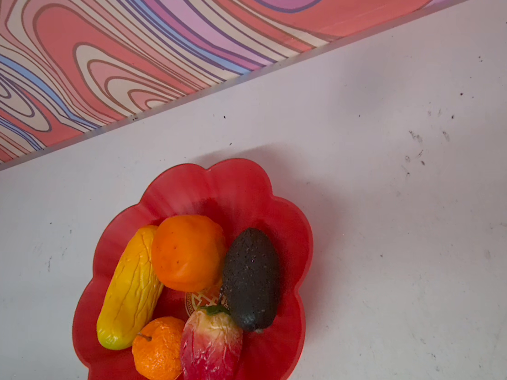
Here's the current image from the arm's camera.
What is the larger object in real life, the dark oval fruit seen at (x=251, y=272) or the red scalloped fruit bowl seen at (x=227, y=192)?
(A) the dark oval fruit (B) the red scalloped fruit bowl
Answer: (B)
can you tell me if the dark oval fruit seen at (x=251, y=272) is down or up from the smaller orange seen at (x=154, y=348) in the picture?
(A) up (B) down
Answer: (A)
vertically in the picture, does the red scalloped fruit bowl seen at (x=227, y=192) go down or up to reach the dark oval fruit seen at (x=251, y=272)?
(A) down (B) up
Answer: (A)
